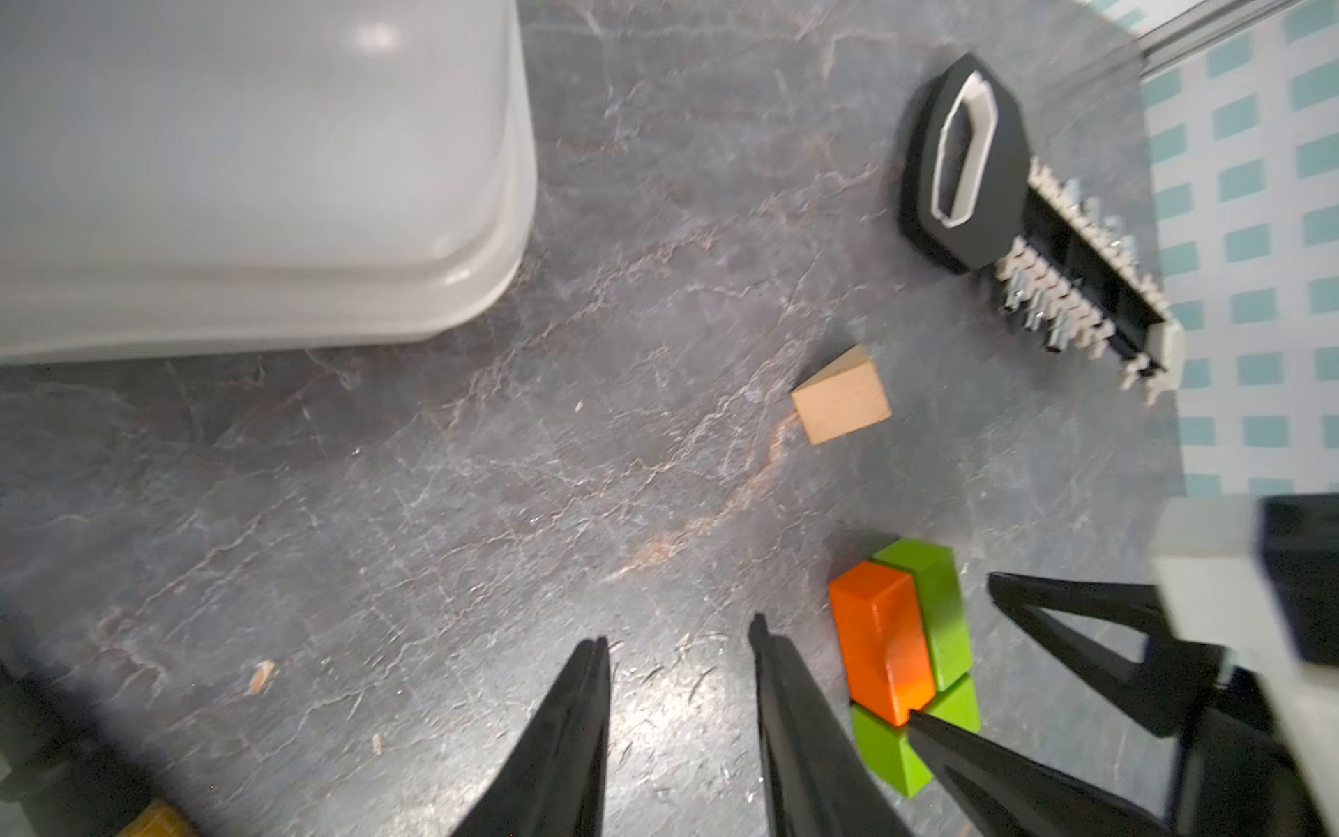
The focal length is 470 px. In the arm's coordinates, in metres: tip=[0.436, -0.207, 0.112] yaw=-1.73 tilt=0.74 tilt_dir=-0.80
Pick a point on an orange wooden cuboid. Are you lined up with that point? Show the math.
Orange wooden cuboid: pixel (876, 608)
Where the gripper would land if it went straight down: (556, 574)
Offset right in the picture ≈ 0.143 m
Offset up in the picture ≈ -0.026 m
Picture right, in the arm's axes = (cos(yaw), sin(yaw)) = (cos(-1.73), sin(-1.73)) = (-0.159, -0.987)
Picture up, in the arm's axes = (-sin(yaw), cos(yaw)) = (0.987, -0.159)
Move = offset right × picture right + offset up × picture up = 0.143 × (-0.159, -0.987) + (-0.026) × (0.987, -0.159) = (-0.048, -0.137) m
Target = tip + move = (0.436, -0.207) + (-0.048, -0.137) = (0.388, -0.344) m
Distance to move = √((-0.048)² + (-0.137)²) = 0.145 m
Lined up (within 0.02 m)? 0.145 ≥ 0.02, so no
